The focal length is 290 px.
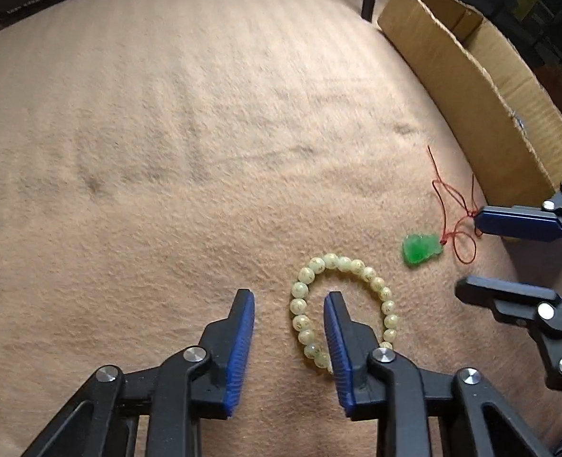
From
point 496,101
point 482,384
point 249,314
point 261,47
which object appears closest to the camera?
point 482,384

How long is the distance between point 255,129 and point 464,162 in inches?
6.56

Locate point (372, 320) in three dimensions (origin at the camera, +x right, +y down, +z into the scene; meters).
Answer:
(0.047, 0.048, 0.141)

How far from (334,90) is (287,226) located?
4.38 inches

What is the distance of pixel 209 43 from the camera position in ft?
0.589

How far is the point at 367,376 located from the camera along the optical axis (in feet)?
0.239

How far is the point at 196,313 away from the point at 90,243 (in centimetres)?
6.3

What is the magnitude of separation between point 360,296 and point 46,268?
162 millimetres

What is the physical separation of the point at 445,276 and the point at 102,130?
22.5 cm

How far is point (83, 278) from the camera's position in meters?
0.115

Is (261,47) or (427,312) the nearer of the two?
(427,312)

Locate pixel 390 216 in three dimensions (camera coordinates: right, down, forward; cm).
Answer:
(6.5, -0.7, 16.4)

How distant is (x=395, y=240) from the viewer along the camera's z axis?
0.159m

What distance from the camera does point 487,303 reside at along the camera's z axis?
0.111m

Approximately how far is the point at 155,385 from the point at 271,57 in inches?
8.19

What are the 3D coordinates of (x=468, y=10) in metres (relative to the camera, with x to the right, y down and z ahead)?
(0.228, -0.266, 0.225)

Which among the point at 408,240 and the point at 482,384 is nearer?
the point at 482,384

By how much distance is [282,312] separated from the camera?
0.133 metres

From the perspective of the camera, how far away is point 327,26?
0.723ft

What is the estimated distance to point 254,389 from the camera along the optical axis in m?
0.118

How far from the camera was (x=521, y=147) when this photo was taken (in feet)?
0.468

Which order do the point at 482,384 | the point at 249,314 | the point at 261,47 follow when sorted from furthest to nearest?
1. the point at 261,47
2. the point at 249,314
3. the point at 482,384
